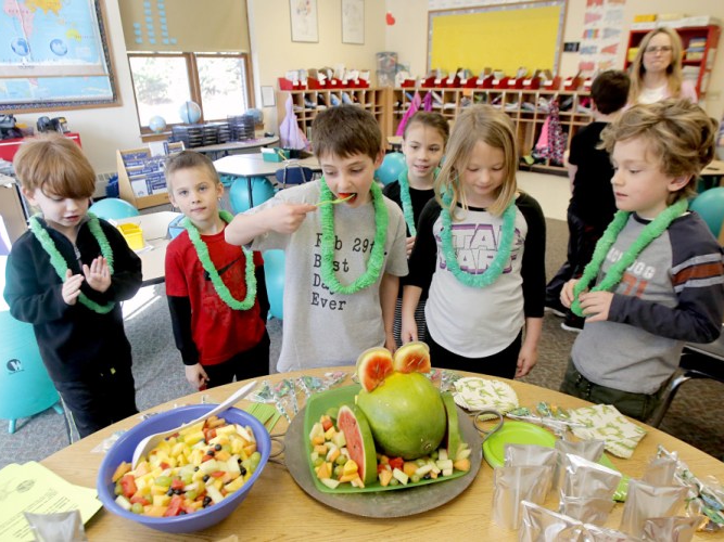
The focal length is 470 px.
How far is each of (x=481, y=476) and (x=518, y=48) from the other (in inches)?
359

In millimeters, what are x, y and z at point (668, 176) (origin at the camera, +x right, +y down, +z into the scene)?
(927, -288, 1400)

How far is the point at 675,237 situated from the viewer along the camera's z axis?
54.9 inches

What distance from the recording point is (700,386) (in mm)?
2890

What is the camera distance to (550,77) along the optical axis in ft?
27.0

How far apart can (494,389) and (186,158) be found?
1492 millimetres

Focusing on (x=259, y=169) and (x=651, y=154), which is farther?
(x=259, y=169)

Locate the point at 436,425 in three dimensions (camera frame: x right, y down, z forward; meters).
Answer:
(0.16, 0.32, 0.97)

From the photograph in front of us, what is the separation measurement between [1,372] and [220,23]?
6.75 meters

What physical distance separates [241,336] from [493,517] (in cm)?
129

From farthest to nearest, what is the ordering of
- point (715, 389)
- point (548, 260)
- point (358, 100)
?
point (358, 100) → point (548, 260) → point (715, 389)

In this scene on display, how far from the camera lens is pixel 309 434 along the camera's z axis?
1.08 meters

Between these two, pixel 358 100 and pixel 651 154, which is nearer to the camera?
pixel 651 154

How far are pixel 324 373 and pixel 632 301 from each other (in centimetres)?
95

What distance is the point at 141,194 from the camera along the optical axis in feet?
21.4

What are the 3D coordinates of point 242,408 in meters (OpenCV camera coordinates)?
(-0.32, 0.37, 1.26)

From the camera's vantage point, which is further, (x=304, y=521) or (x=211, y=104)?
(x=211, y=104)

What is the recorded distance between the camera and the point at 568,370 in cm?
179

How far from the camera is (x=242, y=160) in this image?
584 centimetres

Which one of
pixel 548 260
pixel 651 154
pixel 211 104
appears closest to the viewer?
pixel 651 154

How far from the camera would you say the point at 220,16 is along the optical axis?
24.3 feet

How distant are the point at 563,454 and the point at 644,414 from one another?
0.81 metres

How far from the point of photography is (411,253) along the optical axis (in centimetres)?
185
